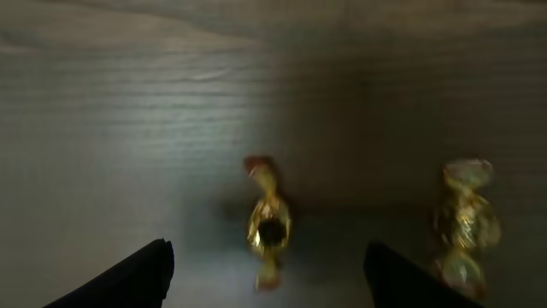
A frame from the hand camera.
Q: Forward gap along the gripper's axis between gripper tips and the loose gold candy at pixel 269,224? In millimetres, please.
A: 20 millimetres.
